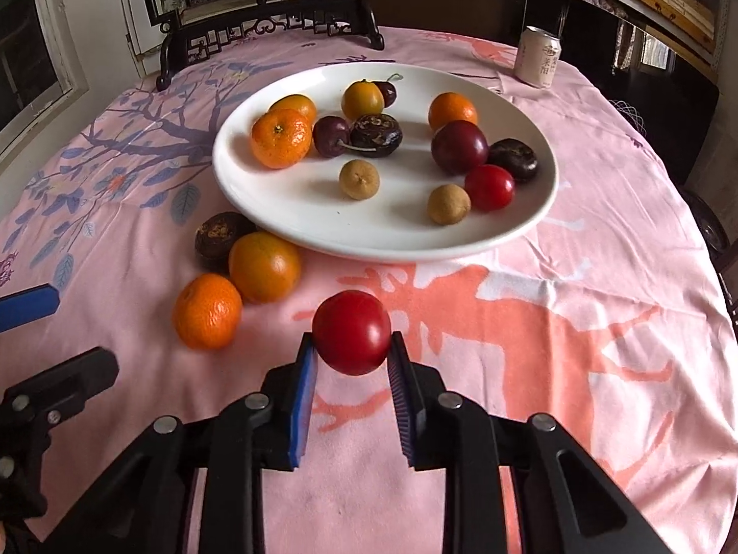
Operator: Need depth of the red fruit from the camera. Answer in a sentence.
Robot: The distance from the camera to the red fruit is 10.6 cm.
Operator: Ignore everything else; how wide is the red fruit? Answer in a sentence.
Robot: The red fruit has a width of 2.9 cm.
